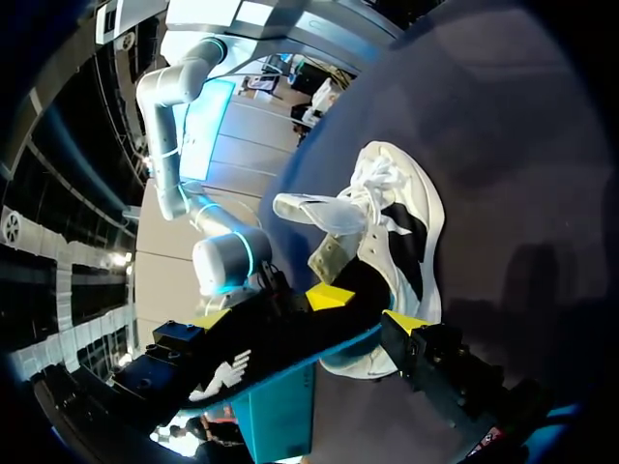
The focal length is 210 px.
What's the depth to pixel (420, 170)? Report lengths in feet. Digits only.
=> 0.6
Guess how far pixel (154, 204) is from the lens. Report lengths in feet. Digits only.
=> 5.7
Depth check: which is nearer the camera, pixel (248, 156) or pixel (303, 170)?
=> pixel (303, 170)
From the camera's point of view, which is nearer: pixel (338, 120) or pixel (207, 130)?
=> pixel (338, 120)
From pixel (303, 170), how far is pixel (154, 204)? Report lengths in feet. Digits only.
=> 6.6
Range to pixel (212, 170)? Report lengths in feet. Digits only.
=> 6.6
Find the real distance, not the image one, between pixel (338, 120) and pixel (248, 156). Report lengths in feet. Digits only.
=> 7.3
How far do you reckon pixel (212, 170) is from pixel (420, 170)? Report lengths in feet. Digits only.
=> 7.5
